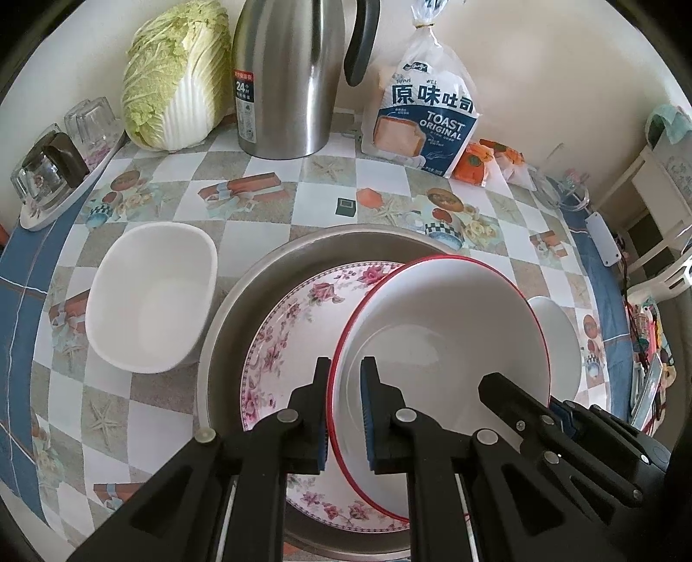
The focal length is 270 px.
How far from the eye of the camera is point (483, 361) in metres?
0.137

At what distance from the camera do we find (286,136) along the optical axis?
0.265 m

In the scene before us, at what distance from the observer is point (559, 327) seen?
0.211 meters

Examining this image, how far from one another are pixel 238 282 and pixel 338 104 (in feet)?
1.218

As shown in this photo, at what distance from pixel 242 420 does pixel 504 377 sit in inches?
5.70

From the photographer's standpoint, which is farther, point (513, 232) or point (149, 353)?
point (513, 232)

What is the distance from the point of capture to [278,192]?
0.266 meters

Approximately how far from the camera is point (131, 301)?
6.92 inches

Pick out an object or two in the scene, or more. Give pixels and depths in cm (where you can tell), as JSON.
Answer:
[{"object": "white squarish bowl", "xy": [151, 298], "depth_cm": 19.7}, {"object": "floral plate", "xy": [294, 328], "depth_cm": 17.2}, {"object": "napa cabbage", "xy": [173, 73]}, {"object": "red-rimmed bowl", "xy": [441, 328], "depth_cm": 14.3}, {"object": "steel thermos jug", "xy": [285, 78], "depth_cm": 19.7}]

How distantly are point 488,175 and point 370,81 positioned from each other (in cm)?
23.4

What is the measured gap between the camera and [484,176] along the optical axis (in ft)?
1.027

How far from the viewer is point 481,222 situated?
303 millimetres

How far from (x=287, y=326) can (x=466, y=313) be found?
0.109m

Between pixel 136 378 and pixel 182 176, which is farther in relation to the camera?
pixel 182 176

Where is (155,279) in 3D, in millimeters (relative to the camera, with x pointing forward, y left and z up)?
(200, 176, 16)

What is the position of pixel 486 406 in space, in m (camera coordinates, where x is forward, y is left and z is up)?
(0.123, -0.078, -0.060)

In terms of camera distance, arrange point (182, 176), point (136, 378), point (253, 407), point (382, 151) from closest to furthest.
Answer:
point (253, 407) < point (136, 378) < point (182, 176) < point (382, 151)

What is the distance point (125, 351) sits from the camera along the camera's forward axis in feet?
0.469
